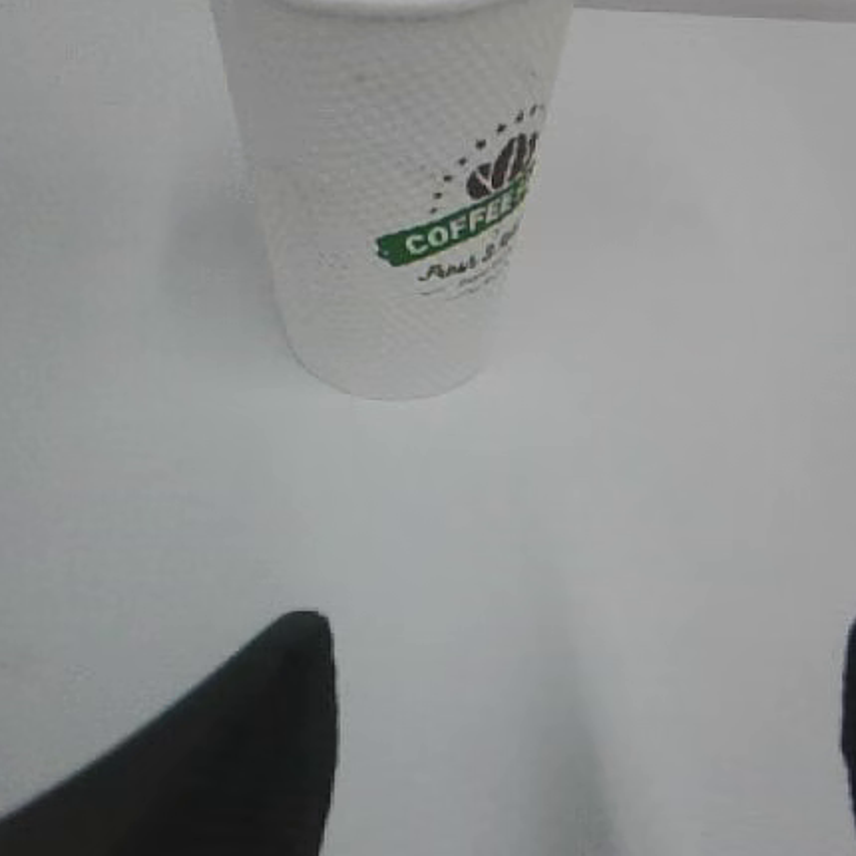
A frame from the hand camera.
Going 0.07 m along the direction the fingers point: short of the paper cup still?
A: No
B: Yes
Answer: B: Yes
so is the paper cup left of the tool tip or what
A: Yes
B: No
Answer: A: Yes
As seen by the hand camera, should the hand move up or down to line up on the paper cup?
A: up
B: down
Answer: A: up
